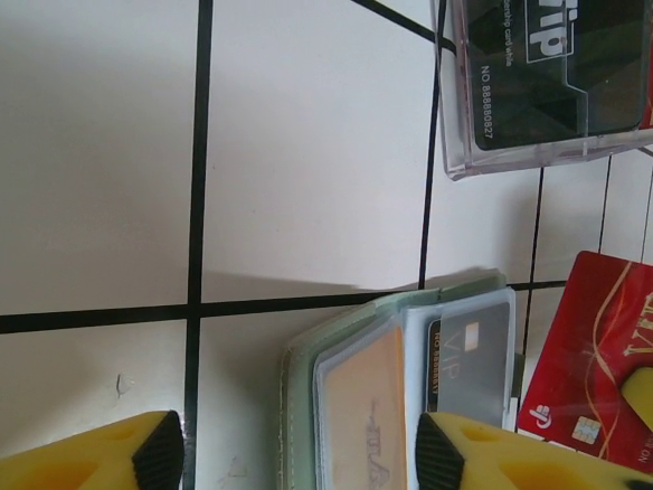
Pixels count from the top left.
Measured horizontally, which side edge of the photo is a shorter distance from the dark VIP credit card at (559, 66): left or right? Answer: Right
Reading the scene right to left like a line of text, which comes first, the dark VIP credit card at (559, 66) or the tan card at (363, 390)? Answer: The dark VIP credit card
